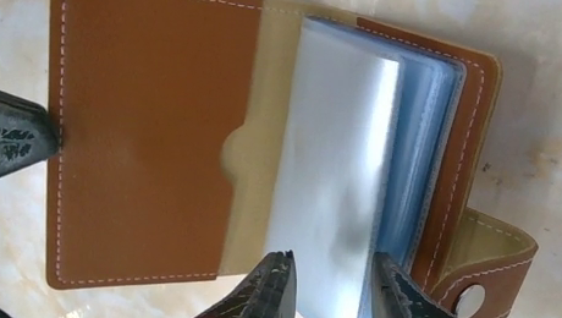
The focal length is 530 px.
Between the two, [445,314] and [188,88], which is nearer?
[445,314]

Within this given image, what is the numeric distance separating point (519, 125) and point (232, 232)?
0.344 ft

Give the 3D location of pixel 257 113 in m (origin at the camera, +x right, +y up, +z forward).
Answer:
(-0.007, 0.015, 0.177)

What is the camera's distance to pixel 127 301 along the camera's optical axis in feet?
0.899

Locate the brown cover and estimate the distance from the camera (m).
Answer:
[143, 125], 0.168 m

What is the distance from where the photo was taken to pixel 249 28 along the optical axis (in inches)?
6.56

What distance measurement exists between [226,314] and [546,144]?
0.358ft

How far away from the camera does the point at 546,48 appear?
146 millimetres

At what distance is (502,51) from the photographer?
153mm

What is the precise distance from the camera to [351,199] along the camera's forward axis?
14.7 centimetres

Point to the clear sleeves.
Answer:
(339, 174)

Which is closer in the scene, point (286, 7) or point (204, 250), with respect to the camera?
point (286, 7)

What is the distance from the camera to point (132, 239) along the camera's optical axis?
0.595 feet

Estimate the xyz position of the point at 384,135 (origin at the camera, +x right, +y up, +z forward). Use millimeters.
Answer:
(26, 6, 132)

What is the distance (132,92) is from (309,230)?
6.7cm

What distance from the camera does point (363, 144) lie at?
13.9 cm

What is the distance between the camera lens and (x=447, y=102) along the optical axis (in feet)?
0.419

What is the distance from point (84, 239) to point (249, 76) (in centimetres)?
7.4
